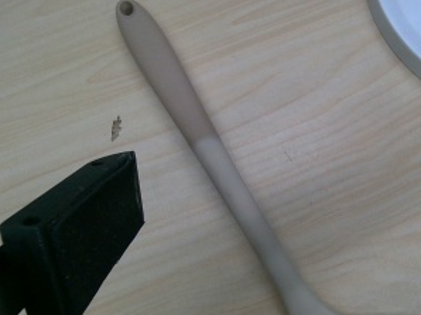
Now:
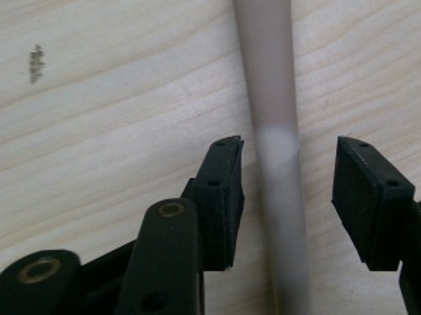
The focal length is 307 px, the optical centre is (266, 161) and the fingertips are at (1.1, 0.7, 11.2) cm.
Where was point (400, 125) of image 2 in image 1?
[372, 172]
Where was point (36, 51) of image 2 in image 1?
[116, 120]
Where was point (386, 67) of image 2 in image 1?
[360, 131]
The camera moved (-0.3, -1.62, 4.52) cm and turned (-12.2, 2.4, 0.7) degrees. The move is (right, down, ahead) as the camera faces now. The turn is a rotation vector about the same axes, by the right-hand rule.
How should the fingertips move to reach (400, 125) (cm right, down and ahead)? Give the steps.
In image 1: (372, 172)
Lens distortion: small
Corrected for the turn = (372, 172) rotated by (12.2, -2.4, -0.7) degrees = (359, 105)
Parallax in x = 359 - 400 = -41 px
Pixels from centre = 359 - 266 = 93 px
Depth = (focal length · move right - pixels from centre · move ahead) / parallax = (307 · (-0.3) - 93 · 4.52) / (-41) = (-92.1 - 420.36) / (-41) = -512.46 / (-41) = 12.5 cm
Right of the camera = (x - centre x) · depth / focal length = (400 - 266) · 12.5 / 307 = 5.5 cm
Down from the camera = (y - centre y) · depth / focal length = (125 - 161) · 12.5 / 307 = -1.5 cm
From the fingertips = (right, down, depth) - fingertips = (5.5, -1.5, 12.5) - (1.1, 0.7, 11.2) = (4.4, -2.2, 1.3) cm
Between the fingers? no
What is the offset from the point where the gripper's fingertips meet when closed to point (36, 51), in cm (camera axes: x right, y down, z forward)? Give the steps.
In image 1: (116, 120)
Lens distortion: small
Corrected for the turn = (116, 120) rotated by (12.2, -2.4, -0.7) degrees = (90, 51)
Parallax in x = 90 - 36 = 54 px
Pixels from centre = 90 - 266 = -176 px
Depth = (focal length · move right - pixels from centre · move ahead) / parallax = (307 · (-0.3) - (-176) · 4.52) / 54 = (-92.1 - (-795.52)) / 54 = 703.42 / 54 = 13.0 cm
Right of the camera ≈ -9.9 cm
Down from the camera ≈ -4.7 cm
From the fingertips = (right, down, depth) - fingertips = (-9.9, -4.7, 13.0) - (1.1, 0.7, 11.2) = (-11.0, -5.4, 1.8) cm
Between the fingers? no
